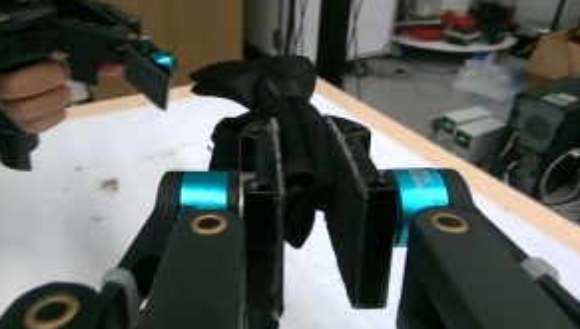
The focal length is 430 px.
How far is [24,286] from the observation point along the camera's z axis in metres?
0.327

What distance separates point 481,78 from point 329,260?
8.650 ft

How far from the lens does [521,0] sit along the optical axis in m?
3.081

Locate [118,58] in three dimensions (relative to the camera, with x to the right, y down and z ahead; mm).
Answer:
(-100, -62, 243)

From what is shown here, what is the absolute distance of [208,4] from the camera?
194.2 cm

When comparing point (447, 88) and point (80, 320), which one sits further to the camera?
point (447, 88)

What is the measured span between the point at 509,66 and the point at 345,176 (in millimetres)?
3192

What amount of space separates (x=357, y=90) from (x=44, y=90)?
2.293m

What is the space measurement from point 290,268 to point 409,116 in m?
1.977

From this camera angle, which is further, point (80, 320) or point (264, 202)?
point (264, 202)

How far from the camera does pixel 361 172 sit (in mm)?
87

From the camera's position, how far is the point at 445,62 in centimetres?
294.9

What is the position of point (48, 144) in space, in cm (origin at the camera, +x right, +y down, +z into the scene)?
(-29.5, -2.4, 50.5)

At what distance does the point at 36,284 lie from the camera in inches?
12.94

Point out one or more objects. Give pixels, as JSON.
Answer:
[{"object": "black bow tie", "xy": [274, 96]}]

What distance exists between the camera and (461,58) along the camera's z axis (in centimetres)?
300.2

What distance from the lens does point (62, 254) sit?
35.7 cm
